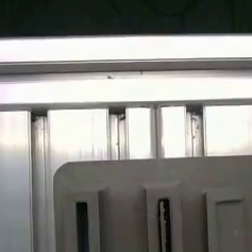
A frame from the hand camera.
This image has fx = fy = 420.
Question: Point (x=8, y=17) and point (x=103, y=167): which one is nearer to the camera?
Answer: point (x=103, y=167)

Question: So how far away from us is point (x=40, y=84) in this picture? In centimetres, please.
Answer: 22.5

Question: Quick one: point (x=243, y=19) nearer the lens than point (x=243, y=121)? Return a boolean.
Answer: false

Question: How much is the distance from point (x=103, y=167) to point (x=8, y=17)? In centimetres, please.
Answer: 98.5

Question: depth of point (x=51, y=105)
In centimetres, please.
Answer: 22.3

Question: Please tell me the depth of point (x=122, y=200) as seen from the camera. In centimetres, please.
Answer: 20.5

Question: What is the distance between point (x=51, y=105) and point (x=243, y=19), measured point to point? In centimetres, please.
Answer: 97.0

